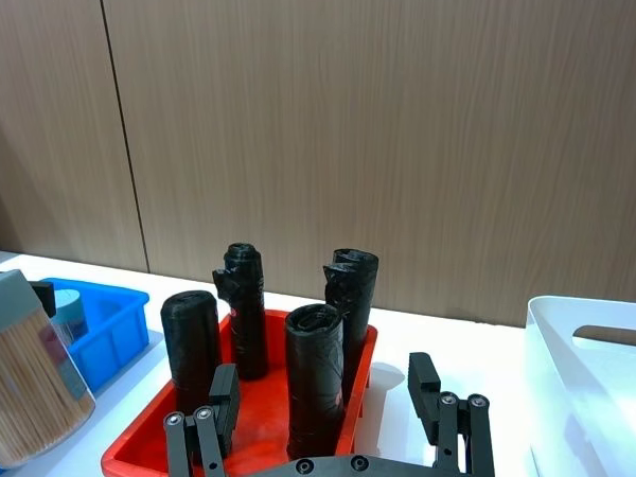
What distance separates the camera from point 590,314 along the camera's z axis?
16.85 inches

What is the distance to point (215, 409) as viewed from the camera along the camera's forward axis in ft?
0.465

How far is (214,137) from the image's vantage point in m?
0.626

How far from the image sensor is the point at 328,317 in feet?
1.044

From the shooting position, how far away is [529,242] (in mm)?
544

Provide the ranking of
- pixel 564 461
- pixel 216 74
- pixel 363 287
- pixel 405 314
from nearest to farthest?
pixel 564 461, pixel 363 287, pixel 216 74, pixel 405 314

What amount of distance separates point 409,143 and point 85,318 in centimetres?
47.0

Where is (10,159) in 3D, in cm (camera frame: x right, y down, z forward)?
(-56.7, -14.6, 75.7)

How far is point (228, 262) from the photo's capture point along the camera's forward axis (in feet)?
1.449

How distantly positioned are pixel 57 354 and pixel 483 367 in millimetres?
465

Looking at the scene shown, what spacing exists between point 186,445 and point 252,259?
31.6cm

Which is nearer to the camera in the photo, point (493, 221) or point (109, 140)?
point (493, 221)

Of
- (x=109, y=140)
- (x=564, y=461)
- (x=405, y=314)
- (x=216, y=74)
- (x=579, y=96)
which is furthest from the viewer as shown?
(x=109, y=140)

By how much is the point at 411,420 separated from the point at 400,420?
12 millimetres

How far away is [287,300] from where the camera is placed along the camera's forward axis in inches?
26.34

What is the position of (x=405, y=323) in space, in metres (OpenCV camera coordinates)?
(0.127, 0.124, 0.606)

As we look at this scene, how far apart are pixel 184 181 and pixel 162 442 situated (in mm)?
415

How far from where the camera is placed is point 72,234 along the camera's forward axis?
0.780 m

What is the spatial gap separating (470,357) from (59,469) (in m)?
0.460

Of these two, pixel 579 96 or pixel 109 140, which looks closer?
pixel 579 96

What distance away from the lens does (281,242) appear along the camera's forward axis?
65.5 centimetres

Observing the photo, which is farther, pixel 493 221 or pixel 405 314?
pixel 405 314

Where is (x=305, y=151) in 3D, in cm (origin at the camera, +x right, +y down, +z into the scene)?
(-1.7, -12.4, 59.1)
